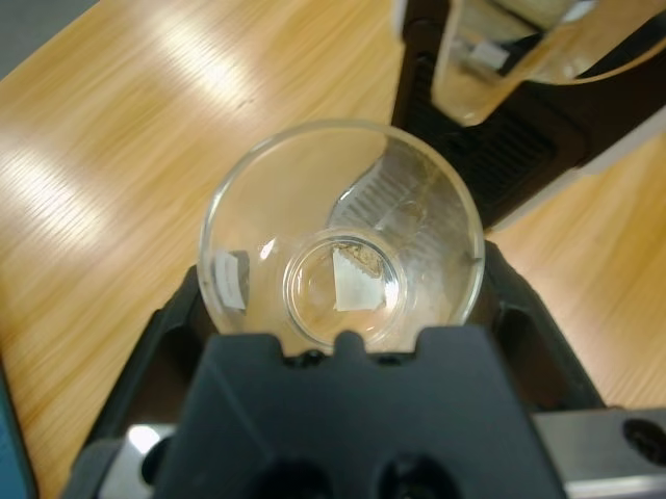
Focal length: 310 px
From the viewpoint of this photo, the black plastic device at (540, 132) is 4.5 inches away.
